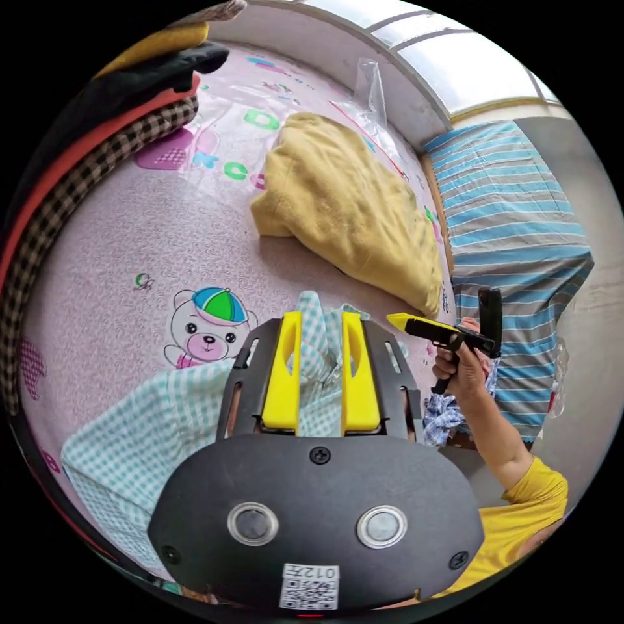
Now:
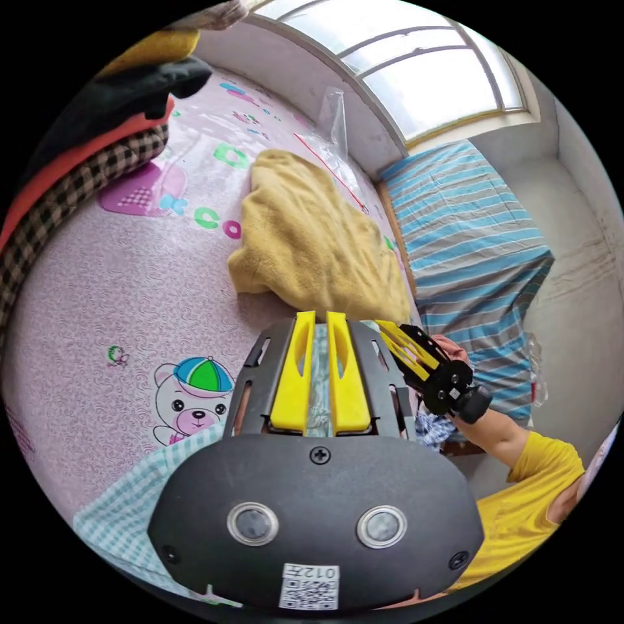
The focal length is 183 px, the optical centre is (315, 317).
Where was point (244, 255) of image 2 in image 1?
[264, 197]
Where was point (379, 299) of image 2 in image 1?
[405, 258]
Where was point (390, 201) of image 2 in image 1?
[434, 174]
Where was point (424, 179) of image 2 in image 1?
[469, 154]
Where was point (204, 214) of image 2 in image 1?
[233, 167]
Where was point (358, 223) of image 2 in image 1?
[391, 184]
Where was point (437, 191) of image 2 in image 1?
[481, 168]
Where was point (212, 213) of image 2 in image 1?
[241, 167]
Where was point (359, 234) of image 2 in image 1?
[390, 195]
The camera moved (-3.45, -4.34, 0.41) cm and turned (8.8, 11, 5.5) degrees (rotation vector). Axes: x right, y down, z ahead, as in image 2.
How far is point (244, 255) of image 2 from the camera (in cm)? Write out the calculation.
Match in image 1: (264, 197)
Lens distortion: too large to triangulate
Estimated depth ≈ 21.5 cm
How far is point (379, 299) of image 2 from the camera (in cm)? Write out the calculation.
Match in image 1: (405, 258)
Lens distortion: too large to triangulate
Estimated depth ≈ 40.2 cm
